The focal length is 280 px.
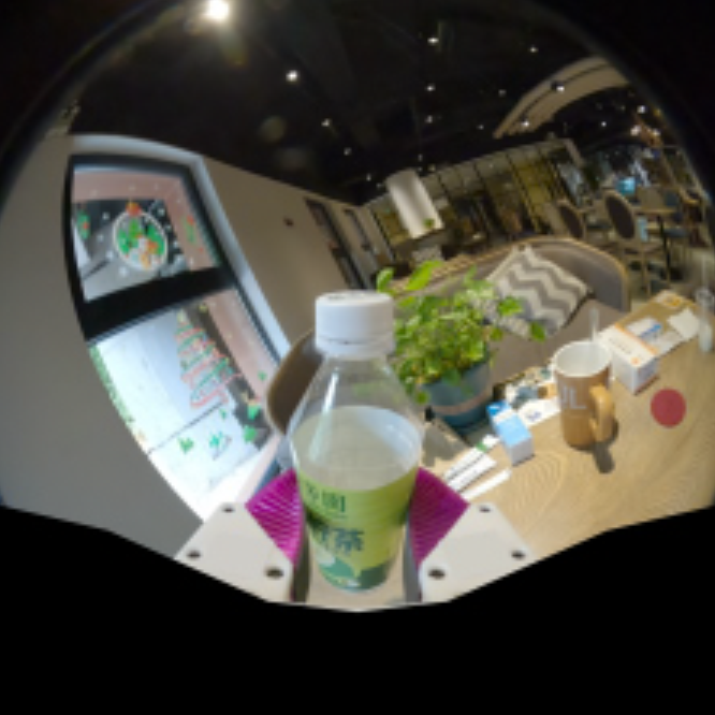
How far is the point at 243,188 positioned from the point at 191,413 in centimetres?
183.3

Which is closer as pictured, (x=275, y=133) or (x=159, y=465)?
(x=159, y=465)

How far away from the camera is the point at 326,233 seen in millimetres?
3962

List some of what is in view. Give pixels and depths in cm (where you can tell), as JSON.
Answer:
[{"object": "brown cup", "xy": [584, 394], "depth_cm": 25.2}, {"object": "large window panel", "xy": [152, 304]}, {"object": "wooden table", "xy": [594, 481]}, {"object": "leafy green plant", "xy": [458, 330], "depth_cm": 39.7}, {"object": "clear plastic bottle", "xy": [355, 449]}]

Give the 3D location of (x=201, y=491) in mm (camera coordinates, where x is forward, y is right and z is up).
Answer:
(904, -627, -536)

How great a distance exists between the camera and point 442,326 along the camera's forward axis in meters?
0.41

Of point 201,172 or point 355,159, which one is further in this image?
point 355,159

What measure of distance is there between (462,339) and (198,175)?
2062mm

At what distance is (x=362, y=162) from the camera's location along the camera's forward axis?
4.25m

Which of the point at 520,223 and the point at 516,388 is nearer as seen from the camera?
the point at 516,388

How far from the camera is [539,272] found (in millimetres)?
1062

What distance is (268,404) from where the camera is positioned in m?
1.23

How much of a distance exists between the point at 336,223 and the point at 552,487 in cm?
473.7

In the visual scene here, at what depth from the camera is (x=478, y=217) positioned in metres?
5.05

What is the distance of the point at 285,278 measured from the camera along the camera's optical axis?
205.4cm

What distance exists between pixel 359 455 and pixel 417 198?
5337 millimetres

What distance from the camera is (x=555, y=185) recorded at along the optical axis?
4108 millimetres

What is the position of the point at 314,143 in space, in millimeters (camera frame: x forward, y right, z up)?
(2928, -592, 2882)
